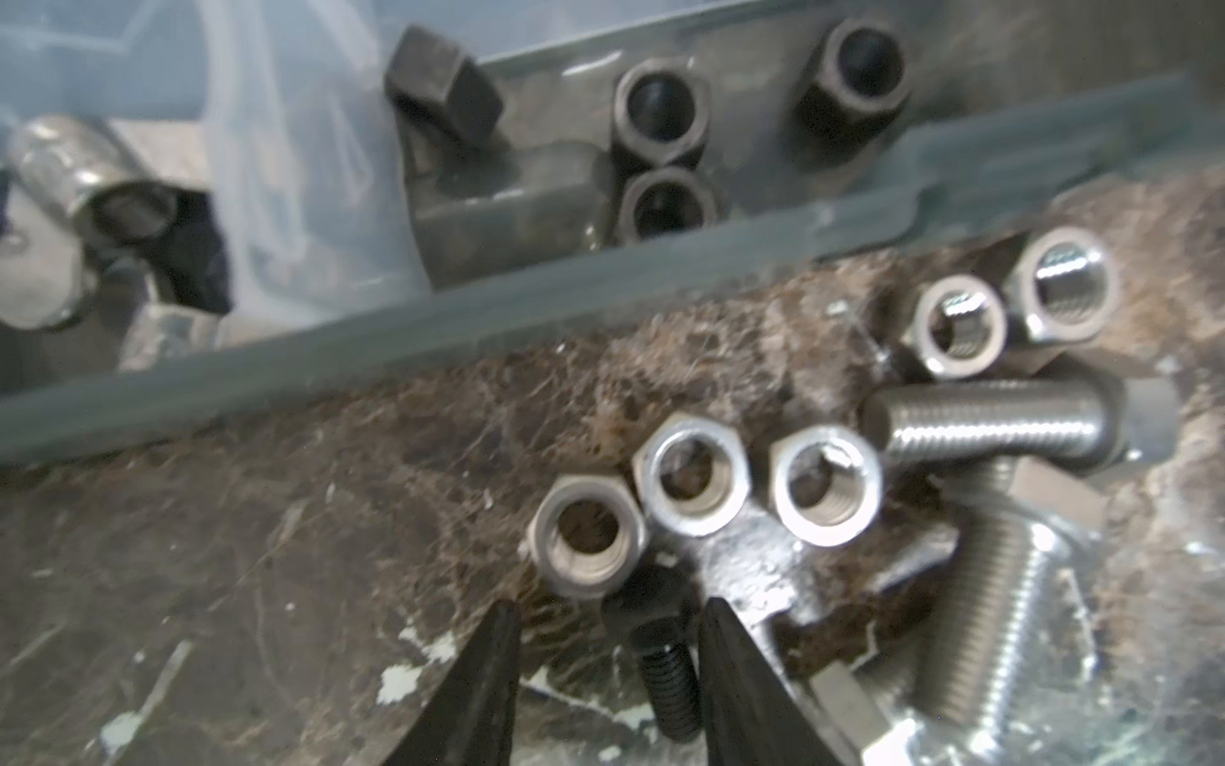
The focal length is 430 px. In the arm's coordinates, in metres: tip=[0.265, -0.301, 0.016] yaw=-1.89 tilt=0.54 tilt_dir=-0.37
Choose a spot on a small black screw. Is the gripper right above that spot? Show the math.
Small black screw: pixel (668, 677)
Going straight down, the gripper lands at: (605, 630)
Error right in the picture ~ 0.014 m
Error up in the picture ~ -0.007 m
Picture right, in the arm's axes = (cos(yaw), sin(yaw)) = (cos(-1.89), sin(-1.89)) = (-0.314, -0.949)
Picture up, in the arm's axes = (-sin(yaw), cos(yaw)) = (0.949, -0.314)
Move = error right * picture right + error up * picture up = 0.014 * (-0.314, -0.949) + (-0.007) * (0.949, -0.314) = (-0.011, -0.011) m
Target = tip + move = (0.265, -0.301) + (-0.011, -0.011) = (0.254, -0.312) m
Length of the move = sqrt((-0.011)**2 + (-0.011)**2) = 0.016 m
Lined up (within 0.02 m)? 0.016 < 0.02, so yes
